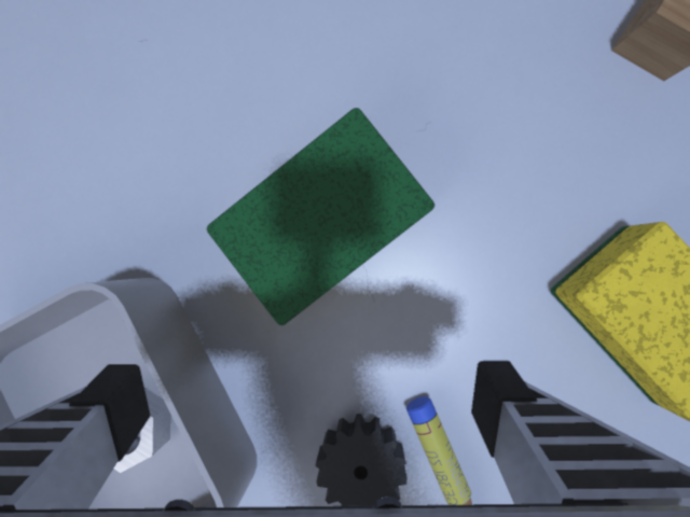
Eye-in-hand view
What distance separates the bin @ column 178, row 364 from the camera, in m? 0.211 meters
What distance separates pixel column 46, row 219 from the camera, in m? 0.251 meters
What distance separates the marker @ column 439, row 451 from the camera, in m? 0.220 meters
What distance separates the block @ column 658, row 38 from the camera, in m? 0.205 meters
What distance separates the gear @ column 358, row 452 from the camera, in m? 0.220 meters
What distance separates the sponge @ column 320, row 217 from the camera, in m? 0.206 meters
